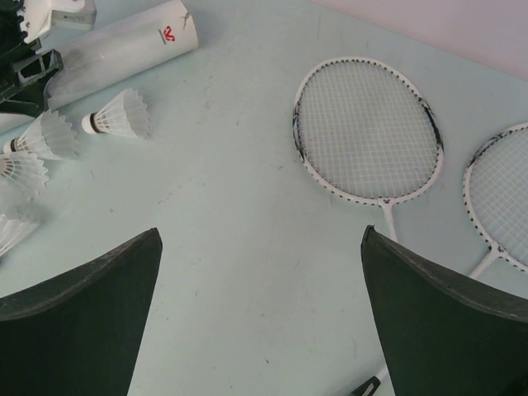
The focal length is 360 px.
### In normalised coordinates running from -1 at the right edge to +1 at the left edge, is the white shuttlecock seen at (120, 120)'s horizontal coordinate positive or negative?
positive

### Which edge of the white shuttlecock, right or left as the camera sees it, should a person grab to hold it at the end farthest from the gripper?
left

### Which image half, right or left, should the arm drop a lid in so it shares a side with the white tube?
left

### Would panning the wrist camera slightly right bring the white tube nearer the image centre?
no

